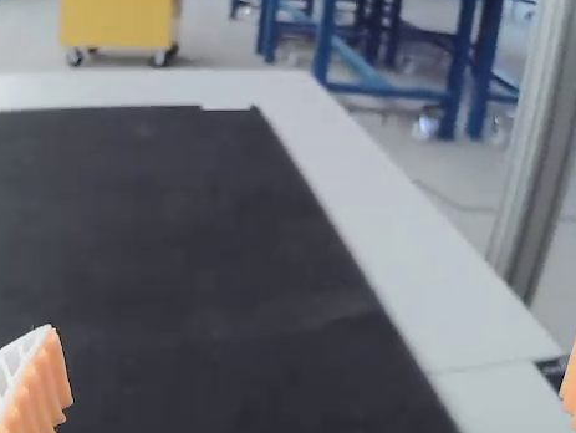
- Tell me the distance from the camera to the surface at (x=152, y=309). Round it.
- The surface at (x=152, y=309) sits about 47 centimetres away.
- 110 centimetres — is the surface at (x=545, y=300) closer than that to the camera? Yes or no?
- no
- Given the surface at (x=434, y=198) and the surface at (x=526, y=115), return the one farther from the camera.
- The surface at (x=434, y=198) is further.
